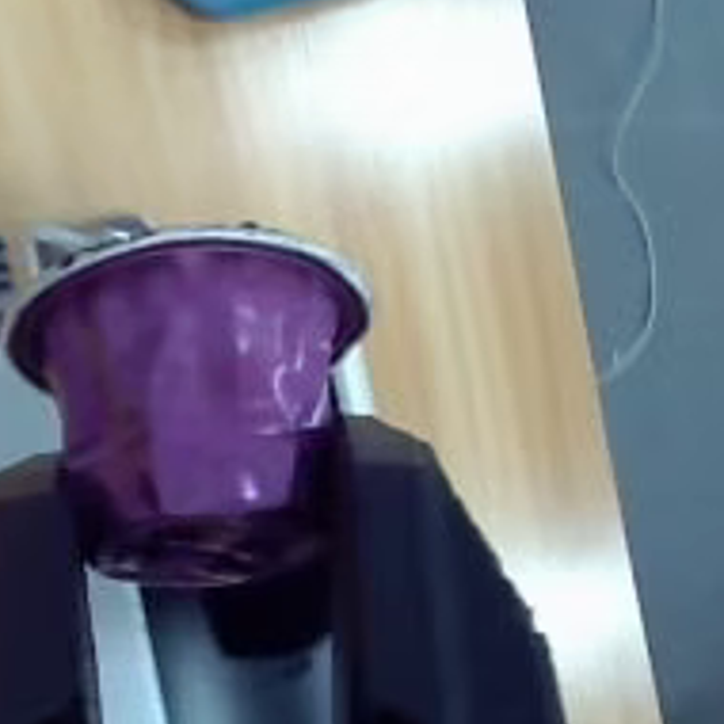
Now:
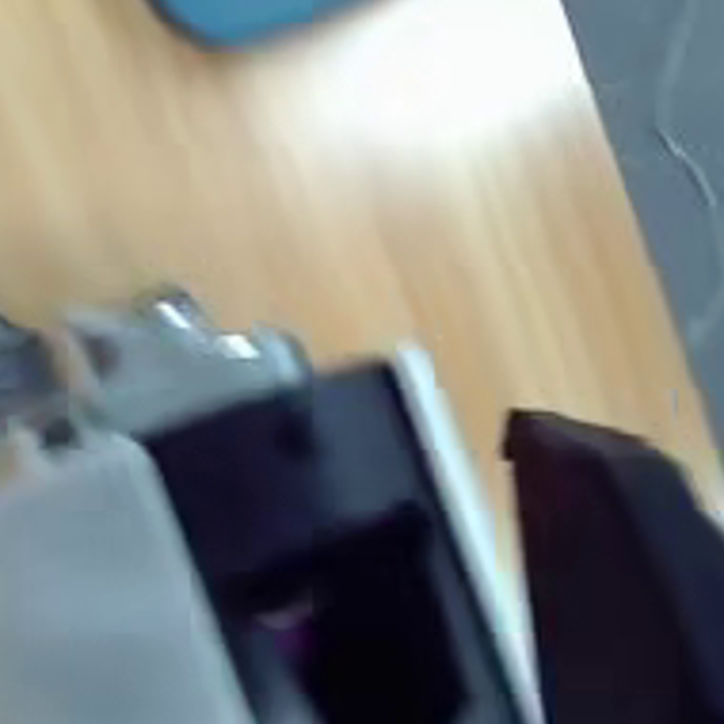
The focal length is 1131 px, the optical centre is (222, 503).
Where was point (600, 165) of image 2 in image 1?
[545, 192]
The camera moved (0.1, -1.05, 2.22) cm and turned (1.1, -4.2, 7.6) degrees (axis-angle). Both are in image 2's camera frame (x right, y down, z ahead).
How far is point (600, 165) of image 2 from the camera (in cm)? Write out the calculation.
Same point in image 1: (545, 192)
Lens distortion: small
Without the rotation = (545, 192) rotated by (-1.1, 4.2, -7.6) degrees = (591, 162)
Disparity in x = 591 - 600 = -9 px, too small to triangulate
Depth by eye ~ 54.3 cm
